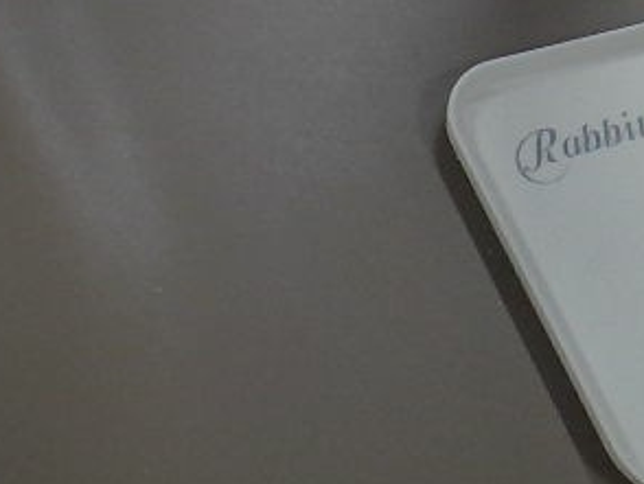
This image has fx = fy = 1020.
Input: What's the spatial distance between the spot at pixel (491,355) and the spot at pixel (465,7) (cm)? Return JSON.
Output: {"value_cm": 18.4}
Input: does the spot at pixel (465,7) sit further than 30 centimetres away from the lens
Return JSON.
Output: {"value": true}
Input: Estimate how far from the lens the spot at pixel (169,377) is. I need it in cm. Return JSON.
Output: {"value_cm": 40.6}
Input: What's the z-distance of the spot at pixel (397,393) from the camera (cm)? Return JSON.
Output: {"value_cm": 42.2}
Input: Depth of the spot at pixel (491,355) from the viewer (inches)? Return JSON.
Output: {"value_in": 17.3}
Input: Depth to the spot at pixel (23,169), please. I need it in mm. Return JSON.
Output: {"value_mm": 436}
